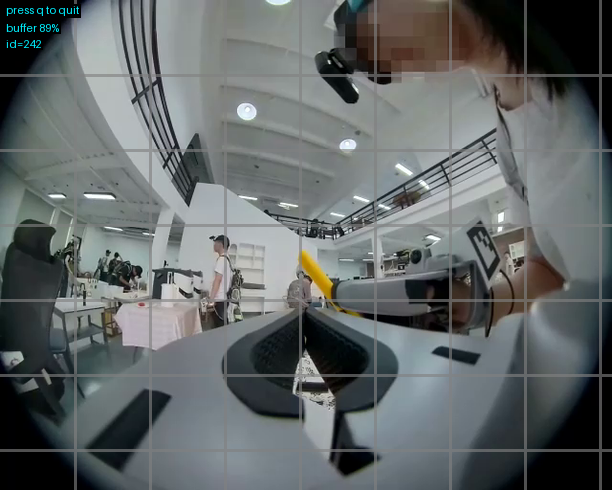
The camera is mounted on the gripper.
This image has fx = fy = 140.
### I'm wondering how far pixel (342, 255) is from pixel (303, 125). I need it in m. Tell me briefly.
roughly 6.2 m

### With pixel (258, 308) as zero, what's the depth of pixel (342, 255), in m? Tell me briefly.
About 4.4 m.

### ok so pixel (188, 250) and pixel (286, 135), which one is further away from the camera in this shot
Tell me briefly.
Pixel (286, 135) is further.

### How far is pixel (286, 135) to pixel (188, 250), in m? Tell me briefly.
About 4.7 m.

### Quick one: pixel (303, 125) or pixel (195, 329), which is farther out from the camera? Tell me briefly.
That's pixel (303, 125).

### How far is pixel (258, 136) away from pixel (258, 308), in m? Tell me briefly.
Roughly 5.5 m in a straight line.

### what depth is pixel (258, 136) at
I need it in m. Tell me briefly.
I'd say 4.3 m.

